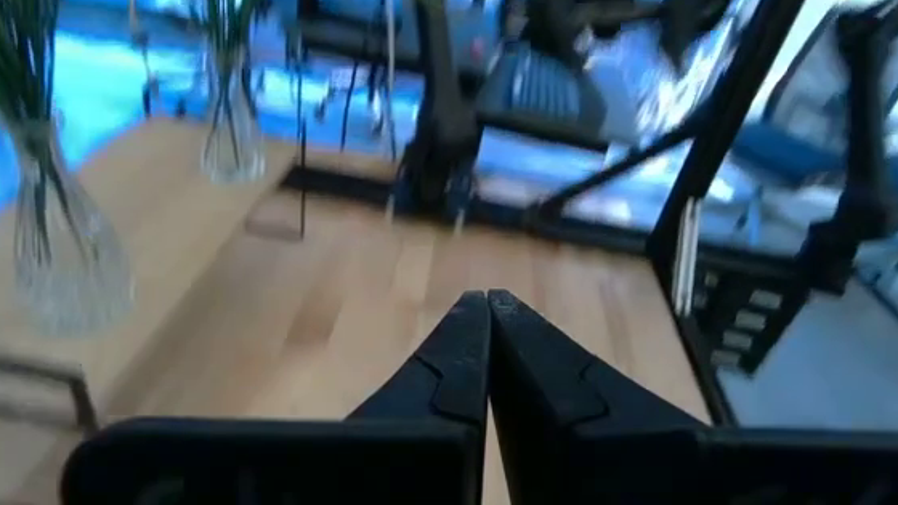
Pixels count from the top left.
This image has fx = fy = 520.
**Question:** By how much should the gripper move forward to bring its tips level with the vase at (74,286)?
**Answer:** About 208 millimetres

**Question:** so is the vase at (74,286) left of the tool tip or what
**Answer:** Yep

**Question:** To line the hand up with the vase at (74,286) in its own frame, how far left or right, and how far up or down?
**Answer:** Left by 240 millimetres / down by 101 millimetres

